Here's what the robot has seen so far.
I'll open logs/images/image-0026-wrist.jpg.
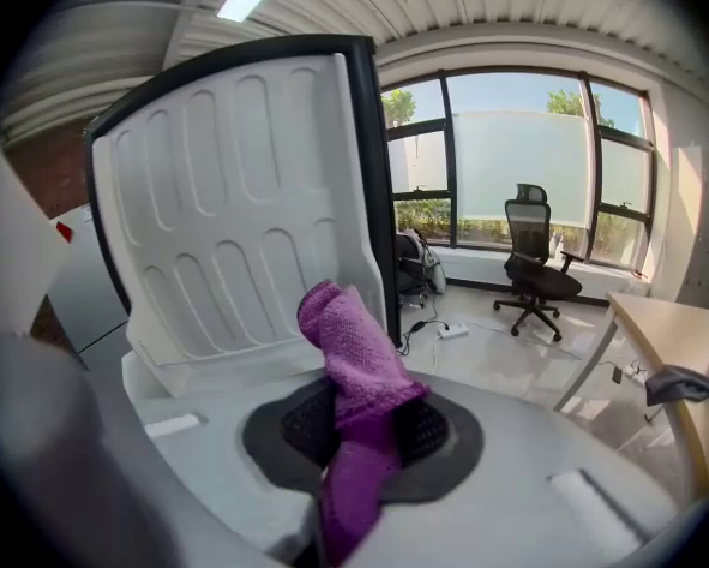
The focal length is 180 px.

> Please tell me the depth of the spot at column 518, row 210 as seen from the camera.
40.9 in
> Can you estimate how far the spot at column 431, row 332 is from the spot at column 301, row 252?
57.4 in
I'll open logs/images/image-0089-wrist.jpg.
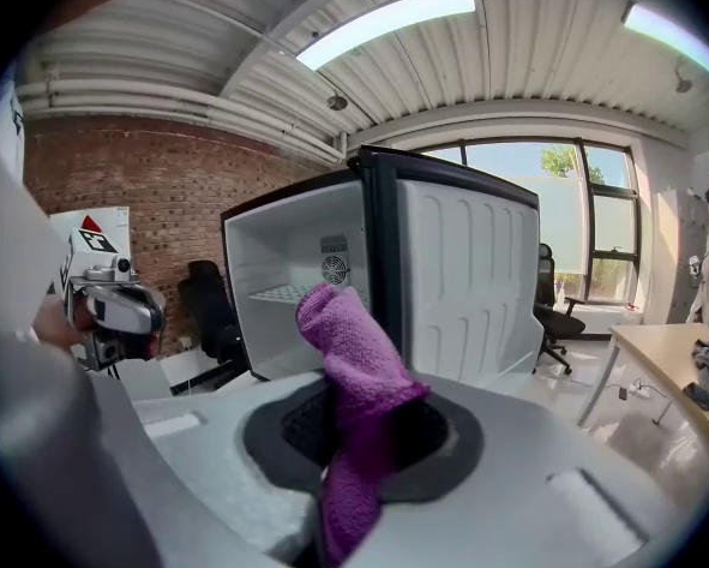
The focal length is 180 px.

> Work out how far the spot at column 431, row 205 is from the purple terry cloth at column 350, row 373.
7.6 in
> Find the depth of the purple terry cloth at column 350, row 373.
3.2 in
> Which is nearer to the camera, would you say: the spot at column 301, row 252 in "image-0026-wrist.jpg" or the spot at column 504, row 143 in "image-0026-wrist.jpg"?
the spot at column 301, row 252 in "image-0026-wrist.jpg"
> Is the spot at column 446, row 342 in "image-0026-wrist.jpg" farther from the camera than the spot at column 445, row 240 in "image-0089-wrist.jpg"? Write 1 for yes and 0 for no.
1
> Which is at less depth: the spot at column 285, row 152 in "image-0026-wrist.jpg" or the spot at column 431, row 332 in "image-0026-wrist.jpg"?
the spot at column 285, row 152 in "image-0026-wrist.jpg"
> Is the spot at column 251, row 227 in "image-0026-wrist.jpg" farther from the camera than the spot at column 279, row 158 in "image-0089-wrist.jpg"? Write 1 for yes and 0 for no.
0
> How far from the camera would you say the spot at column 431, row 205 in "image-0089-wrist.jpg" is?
7.4 in
